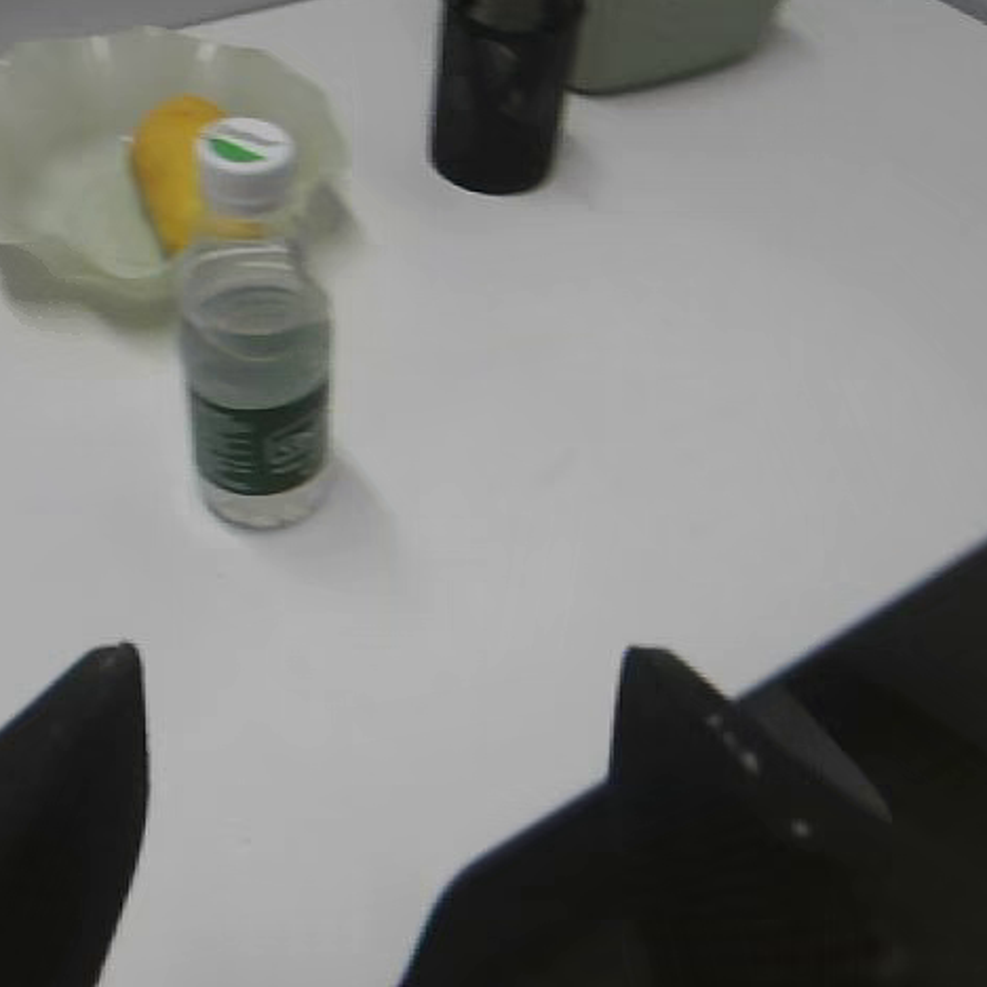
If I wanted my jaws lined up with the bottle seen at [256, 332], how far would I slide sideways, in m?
left: 0.04 meters
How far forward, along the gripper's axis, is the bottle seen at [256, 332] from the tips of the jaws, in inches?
10 inches
